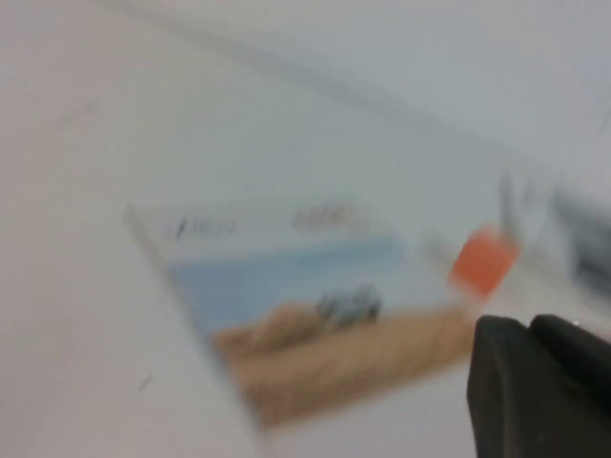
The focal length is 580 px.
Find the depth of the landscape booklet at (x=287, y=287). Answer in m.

0.417 m

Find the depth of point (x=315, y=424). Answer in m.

0.313 m

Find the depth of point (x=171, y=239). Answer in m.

0.416 m

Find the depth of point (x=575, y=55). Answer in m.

0.772 m

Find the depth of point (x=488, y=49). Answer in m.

0.783 m

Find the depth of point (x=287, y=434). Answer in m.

0.300 m

